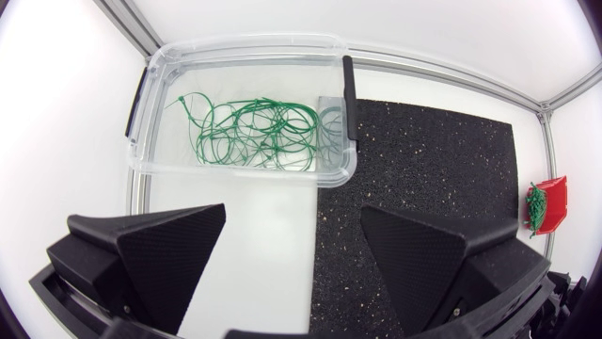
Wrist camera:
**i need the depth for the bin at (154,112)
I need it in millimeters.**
Roughly 400 mm from the viewpoint.

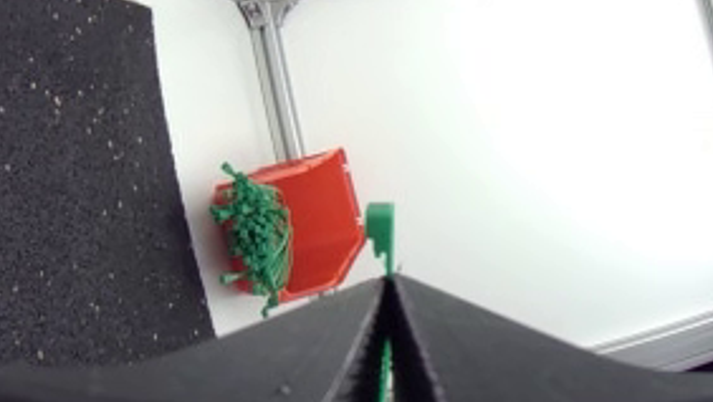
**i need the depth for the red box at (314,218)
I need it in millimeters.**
Roughly 827 mm from the viewpoint.

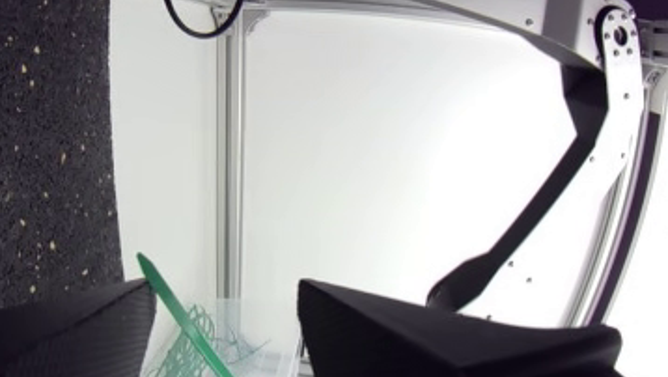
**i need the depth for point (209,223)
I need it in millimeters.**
Roughly 689 mm from the viewpoint.

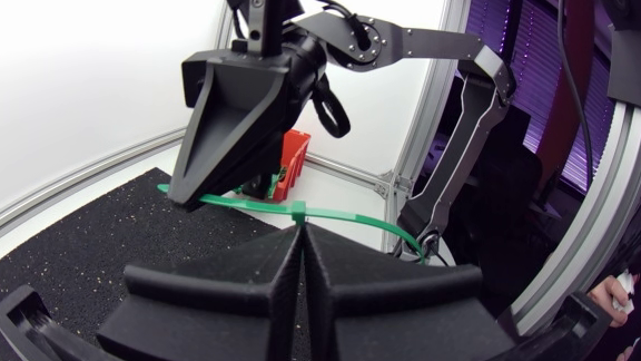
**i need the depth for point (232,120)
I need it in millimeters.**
Roughly 125 mm from the viewpoint.

